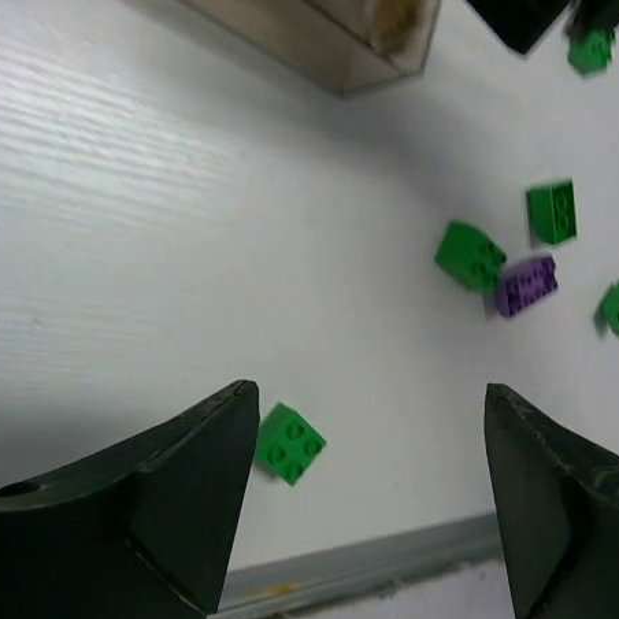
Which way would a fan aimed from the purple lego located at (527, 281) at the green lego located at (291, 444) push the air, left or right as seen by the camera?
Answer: left
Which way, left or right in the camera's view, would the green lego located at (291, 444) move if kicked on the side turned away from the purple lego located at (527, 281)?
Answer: right
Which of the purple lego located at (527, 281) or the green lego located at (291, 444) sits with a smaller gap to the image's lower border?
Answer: the green lego
